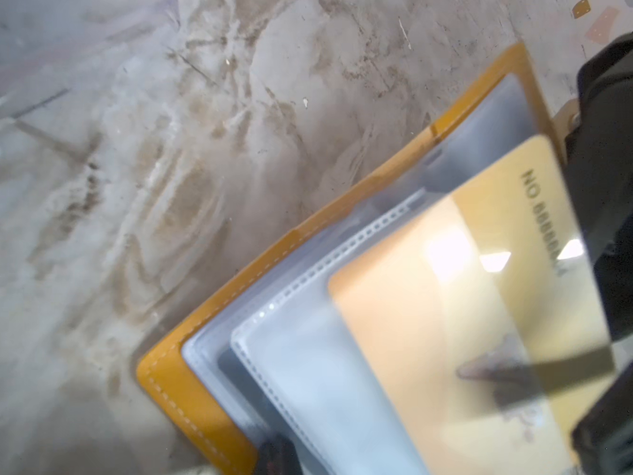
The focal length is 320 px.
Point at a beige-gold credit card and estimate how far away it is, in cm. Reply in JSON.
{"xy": [469, 307], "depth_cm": 7.3}
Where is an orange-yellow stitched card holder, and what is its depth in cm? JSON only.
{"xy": [166, 378], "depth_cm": 8.3}
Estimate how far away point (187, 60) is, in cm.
11.1
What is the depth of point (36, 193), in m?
0.081
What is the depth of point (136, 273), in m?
0.090
